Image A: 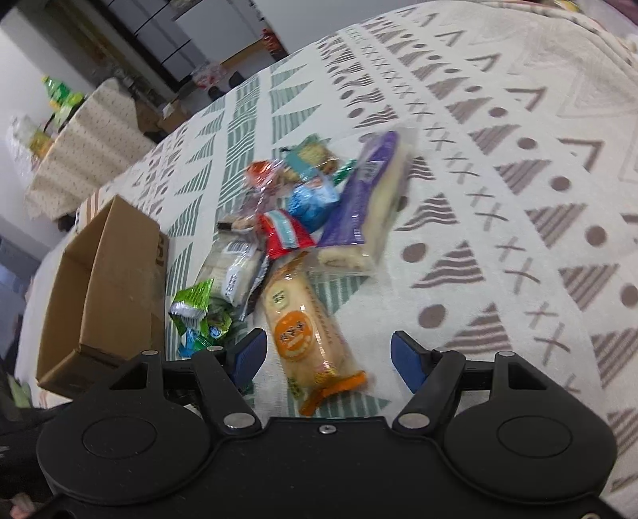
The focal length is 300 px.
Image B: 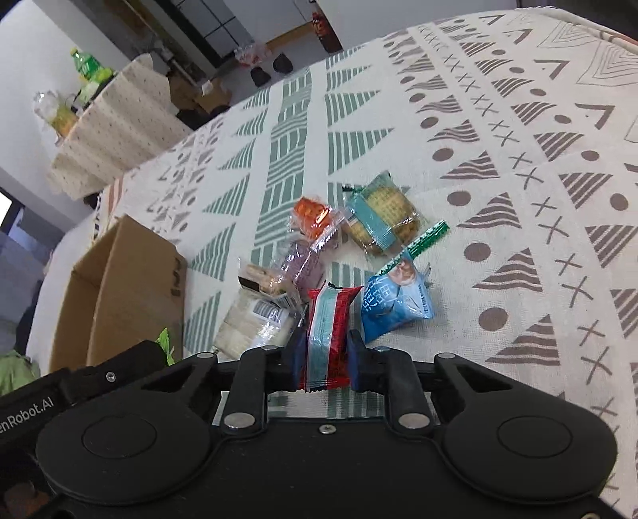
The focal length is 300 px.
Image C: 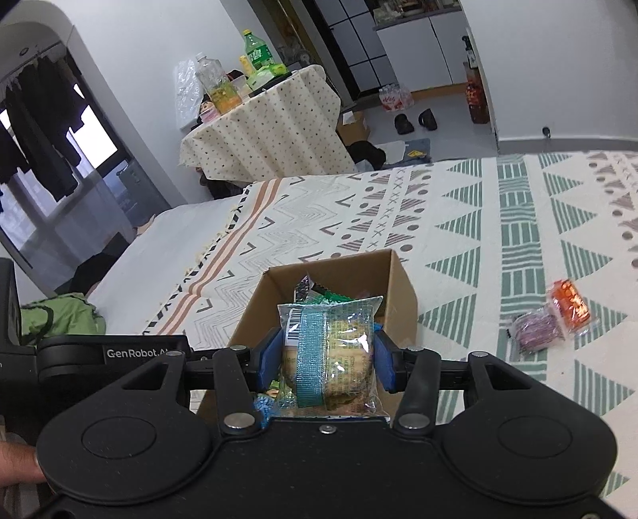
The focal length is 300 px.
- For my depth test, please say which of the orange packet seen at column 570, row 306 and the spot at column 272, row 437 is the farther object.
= orange packet seen at column 570, row 306
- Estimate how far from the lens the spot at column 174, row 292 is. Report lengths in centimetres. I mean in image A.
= 28.5
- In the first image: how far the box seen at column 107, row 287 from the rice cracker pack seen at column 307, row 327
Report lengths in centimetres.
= 19.5
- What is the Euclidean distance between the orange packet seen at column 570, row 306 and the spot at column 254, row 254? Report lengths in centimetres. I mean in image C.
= 56.0
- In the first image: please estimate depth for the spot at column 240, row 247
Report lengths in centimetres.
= 22.6
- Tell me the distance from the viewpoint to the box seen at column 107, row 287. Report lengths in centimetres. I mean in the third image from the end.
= 21.7
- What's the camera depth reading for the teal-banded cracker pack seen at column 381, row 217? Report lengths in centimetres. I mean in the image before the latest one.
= 20.2
